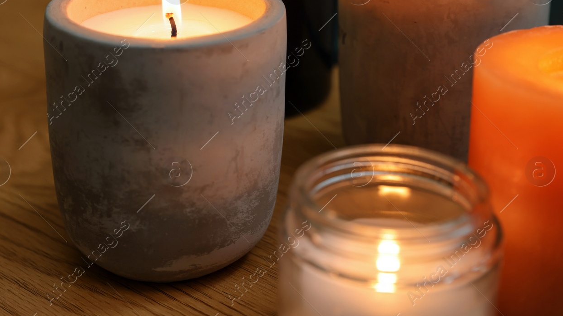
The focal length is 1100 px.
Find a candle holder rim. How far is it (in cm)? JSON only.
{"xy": [200, 41], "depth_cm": 33.6}
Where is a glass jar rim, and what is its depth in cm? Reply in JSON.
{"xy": [404, 165], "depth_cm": 32.9}
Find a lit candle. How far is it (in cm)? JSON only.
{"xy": [165, 119], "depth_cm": 33.9}
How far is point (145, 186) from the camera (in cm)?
34.6
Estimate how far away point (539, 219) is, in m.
0.33
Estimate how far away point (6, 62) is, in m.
0.55
